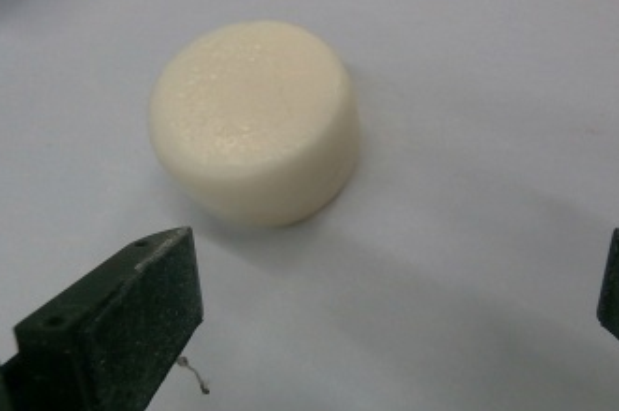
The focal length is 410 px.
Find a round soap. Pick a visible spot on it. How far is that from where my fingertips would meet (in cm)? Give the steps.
Where the fingertips would meet: at (398, 242), depth ~ 11.2 cm
Round soap: at (255, 114), depth ~ 11.7 cm
Forward = object depth - fingertip depth = 11.7 - 11.2 = 0.5 cm
Right of the fingertips ~ -4.1 cm
Down from the fingertips ~ -3.6 cm
Distance = sqrt(forward**2 + right**2 + down**2) = sqrt(0.5**2 + (-4.1)**2 + (-3.6)**2) = 5.5 cm
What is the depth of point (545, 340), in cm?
12.0
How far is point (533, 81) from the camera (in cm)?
15.6
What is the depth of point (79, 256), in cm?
14.1
